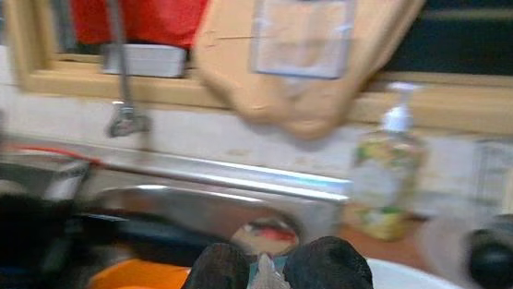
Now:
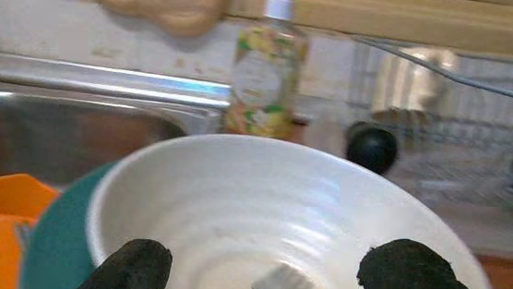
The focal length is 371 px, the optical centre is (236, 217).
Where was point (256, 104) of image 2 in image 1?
[373, 205]
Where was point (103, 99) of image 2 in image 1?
[234, 192]
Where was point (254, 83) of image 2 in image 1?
[370, 186]
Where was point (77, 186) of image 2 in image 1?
out of view
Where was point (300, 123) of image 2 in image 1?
[420, 219]
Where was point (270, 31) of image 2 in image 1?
[388, 143]
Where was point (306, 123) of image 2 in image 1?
[427, 218]
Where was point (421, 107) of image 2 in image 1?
out of view
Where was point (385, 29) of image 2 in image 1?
out of view
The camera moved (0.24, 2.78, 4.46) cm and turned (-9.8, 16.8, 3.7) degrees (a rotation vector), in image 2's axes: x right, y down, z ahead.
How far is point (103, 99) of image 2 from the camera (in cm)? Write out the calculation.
Same point in image 1: (234, 192)
Lens distortion: small
With the camera's turn undone = (234, 192) rotated by (9.8, -16.8, -3.7) degrees = (116, 128)
Parallax in y = 128 - 99 = 29 px
Pixels from centre = 128 - 217 = -89 px
Depth = (focal length * move down - pixels from centre * move ahead) / parallax = (371 * 2.78 - (-89) * 4.46) / 29 = (1031.38 - (-396.94)) / 29 = 1428.32 / 29 = 49.3 cm
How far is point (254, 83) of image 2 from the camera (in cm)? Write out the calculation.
Same point in image 1: (370, 186)
Lens distortion: small
With the camera's turn undone = (370, 186) rotated by (9.8, -16.8, -3.7) degrees = (254, 119)
Parallax in y = 119 - 83 = 36 px
Pixels from centre = 119 - 217 = -98 px
Depth = (focal length * move down - pixels from centre * move ahead) / parallax = (371 * 2.78 - (-98) * 4.46) / 36 = (1031.38 - (-437.08)) / 36 = 1468.46 / 36 = 40.8 cm
